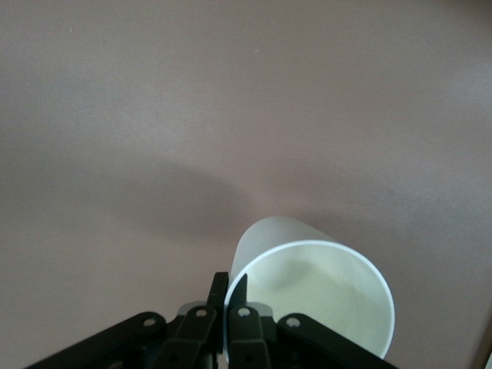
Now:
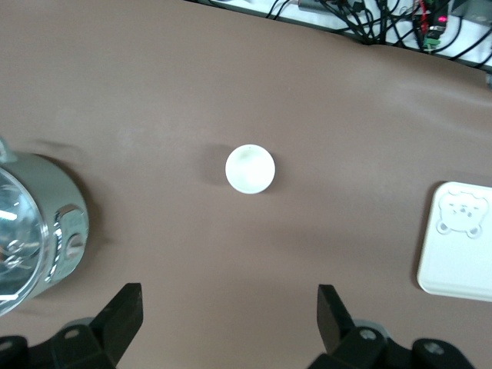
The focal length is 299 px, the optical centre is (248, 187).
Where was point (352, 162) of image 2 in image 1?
[362, 207]
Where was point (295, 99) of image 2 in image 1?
[266, 72]
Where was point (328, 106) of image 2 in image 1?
[330, 93]
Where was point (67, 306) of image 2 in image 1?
out of view
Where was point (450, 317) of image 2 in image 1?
out of view
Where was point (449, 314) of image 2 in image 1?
out of view
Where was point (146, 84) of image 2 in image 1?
out of view
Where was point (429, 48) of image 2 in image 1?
out of view
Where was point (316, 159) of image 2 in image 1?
[293, 193]
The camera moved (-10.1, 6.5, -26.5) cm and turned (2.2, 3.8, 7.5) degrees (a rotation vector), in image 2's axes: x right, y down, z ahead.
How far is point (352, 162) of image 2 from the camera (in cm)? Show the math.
Same point in image 1: (362, 207)
Lens distortion: small
Without the rotation = (362, 207) rotated by (-2.2, -3.8, -7.5) degrees = (342, 204)
Disparity in y = 204 − 162 = 42 px
Pixels from centre = 204 − 187 = 17 px
Depth = (focal length × move down − pixels from centre × move ahead) / disparity = (299 × 6.5 − 17 × (-26.5)) / 42 = (1943.5 − (-450.5)) / 42 = 2394 / 42 = 57.0 cm
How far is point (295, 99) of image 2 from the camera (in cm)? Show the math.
Same point in image 1: (266, 72)
Lens distortion: small
Without the rotation = (266, 72) rotated by (-2.2, -3.8, -7.5) degrees = (232, 85)
Disparity in x = 232 − 295 = -63 px
Pixels from centre = 232 − 248 = -16 px
Depth = (focal length × move right − pixels from centre × move ahead) / disparity = (299 × (-10.1) − (-16) × (-26.5)) / (-63) = (-3019.9 − 424) / (-63) = -3443.9 / (-63) = 54.7 cm
